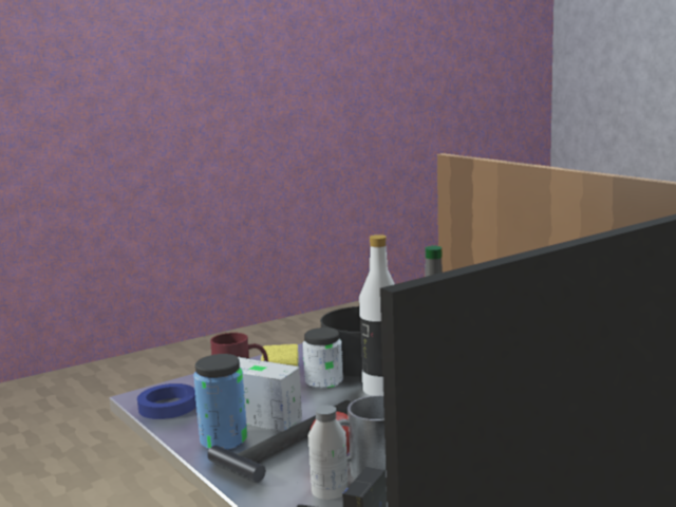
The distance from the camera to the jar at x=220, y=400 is 1.36 meters.
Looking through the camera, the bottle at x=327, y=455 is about 1.20 meters away.
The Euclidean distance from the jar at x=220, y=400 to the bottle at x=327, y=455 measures 0.24 meters.
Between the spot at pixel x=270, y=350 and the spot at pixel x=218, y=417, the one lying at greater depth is the spot at pixel x=270, y=350.
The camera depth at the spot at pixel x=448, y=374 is 0.85 meters.
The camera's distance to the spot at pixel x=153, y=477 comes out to 2.74 meters.
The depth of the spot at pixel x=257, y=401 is 1.45 meters.
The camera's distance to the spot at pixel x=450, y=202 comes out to 2.00 meters.
